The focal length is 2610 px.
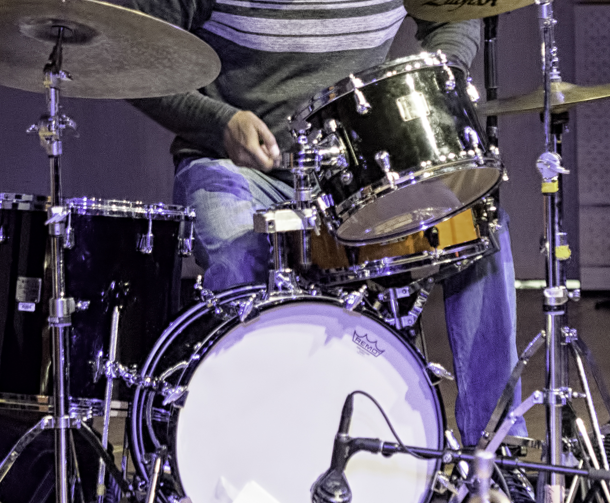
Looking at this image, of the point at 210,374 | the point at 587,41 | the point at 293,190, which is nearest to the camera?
the point at 210,374

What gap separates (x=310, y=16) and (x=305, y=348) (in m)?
1.55

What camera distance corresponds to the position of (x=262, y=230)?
5.08 meters

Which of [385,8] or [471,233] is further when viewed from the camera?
[385,8]

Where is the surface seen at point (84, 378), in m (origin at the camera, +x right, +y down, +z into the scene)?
(-0.45, 0.26, 5.39)

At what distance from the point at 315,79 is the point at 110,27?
153 centimetres

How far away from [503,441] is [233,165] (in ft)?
3.23

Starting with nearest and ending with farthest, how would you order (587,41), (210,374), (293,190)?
(210,374) → (293,190) → (587,41)

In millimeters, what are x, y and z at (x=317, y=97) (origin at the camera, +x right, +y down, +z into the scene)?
(24, -303, 5136)

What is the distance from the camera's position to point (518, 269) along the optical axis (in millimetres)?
13309

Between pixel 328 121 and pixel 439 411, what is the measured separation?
24.3 inches

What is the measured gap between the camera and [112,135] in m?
13.2

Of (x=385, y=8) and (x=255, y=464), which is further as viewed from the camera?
(x=385, y=8)

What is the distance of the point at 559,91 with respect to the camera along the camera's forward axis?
17.5 feet

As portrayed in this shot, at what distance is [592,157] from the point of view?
12820 mm

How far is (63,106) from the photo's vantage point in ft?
43.4

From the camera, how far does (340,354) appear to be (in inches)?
199

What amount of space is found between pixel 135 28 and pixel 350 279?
0.74 meters

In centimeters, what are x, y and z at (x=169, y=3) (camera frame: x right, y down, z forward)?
(-32, -59, 621)

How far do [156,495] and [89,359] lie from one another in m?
0.49

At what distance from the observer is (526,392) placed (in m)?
8.49

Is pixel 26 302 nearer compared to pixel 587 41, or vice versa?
pixel 26 302

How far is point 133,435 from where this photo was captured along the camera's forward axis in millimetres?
5199
